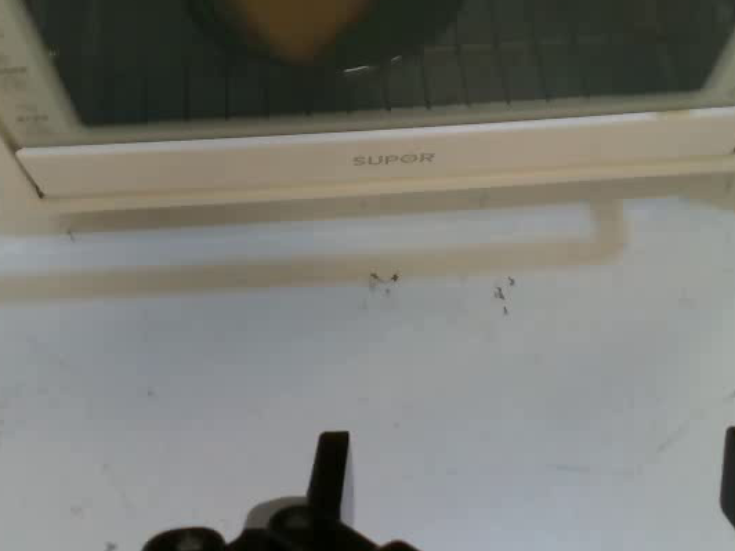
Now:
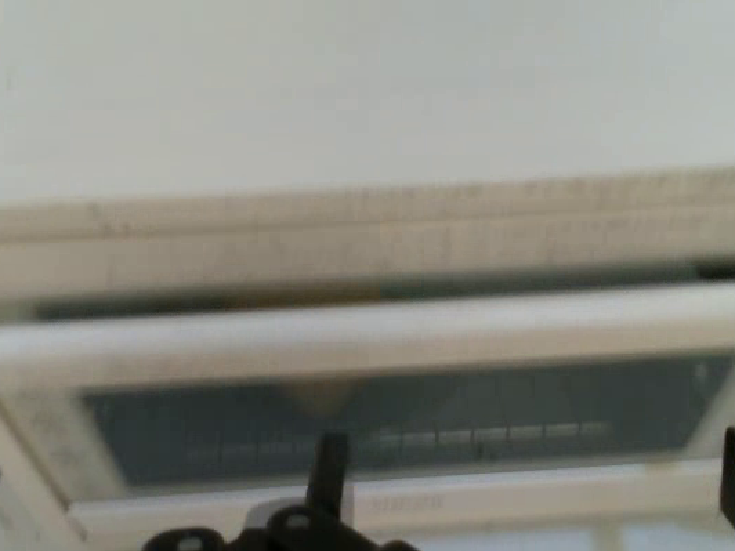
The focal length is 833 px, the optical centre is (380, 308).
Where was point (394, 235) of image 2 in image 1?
out of view
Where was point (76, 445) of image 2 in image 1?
[14, 58]
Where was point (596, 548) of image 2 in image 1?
[592, 226]
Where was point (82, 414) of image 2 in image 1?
[15, 9]
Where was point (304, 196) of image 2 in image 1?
out of view
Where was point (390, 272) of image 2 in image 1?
out of view
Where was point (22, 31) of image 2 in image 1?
out of view
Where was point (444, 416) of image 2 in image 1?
[437, 34]
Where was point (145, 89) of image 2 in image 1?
out of view
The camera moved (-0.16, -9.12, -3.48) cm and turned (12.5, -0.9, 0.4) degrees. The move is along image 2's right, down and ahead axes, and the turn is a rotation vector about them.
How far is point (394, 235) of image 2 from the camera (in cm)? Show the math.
In image 1: out of view, so can't triangulate
Depth by eye ≈ 33.5 cm
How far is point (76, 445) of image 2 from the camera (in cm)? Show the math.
In image 1: (14, 58)
Lens distortion: small
With the camera's turn undone = (14, 58) rotated by (-12.5, 0.9, -0.4) degrees = (42, 250)
Parallax in y = 250 − 445 = -195 px
Pixels from centre = 250 − 308 = -58 px
Depth = (focal length × move down − pixels from centre × move ahead) / parallax = (833 × (-9.12) − (-58) × (-3.48)) / (-195) = (-7596.96 − 201.84) / (-195) = -7798.8 / (-195) = 40.0 cm
